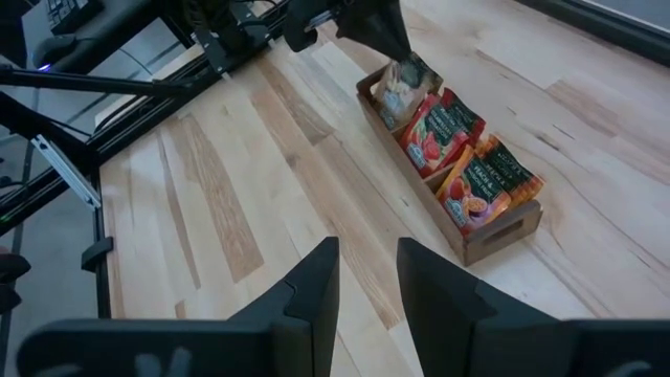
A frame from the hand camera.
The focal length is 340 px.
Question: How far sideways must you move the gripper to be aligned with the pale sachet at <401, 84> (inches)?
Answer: right: 2.5

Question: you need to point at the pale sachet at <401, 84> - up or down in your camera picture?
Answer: up

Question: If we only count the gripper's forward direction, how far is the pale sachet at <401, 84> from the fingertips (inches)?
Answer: 12.6

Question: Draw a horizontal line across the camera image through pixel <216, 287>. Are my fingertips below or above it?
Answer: above

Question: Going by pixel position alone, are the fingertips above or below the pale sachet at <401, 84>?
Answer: below

